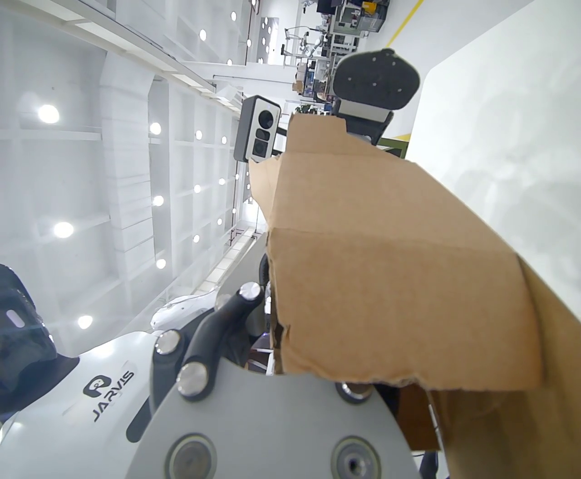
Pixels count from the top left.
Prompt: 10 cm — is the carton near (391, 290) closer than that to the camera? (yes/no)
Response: yes

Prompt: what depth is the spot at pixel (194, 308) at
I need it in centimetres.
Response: 50.2 cm

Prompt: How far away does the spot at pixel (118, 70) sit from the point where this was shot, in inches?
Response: 150.9 in

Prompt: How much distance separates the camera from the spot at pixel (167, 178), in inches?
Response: 200.6 in

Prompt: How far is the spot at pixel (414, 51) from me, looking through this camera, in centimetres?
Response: 180.0 cm

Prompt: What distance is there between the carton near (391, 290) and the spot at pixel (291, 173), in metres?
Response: 0.065 m

